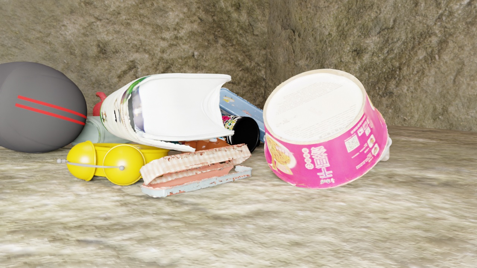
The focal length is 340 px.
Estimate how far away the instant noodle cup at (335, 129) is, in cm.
47.8
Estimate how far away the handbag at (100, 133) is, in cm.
79.0
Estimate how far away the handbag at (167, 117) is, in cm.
47.1
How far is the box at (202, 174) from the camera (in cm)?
45.8
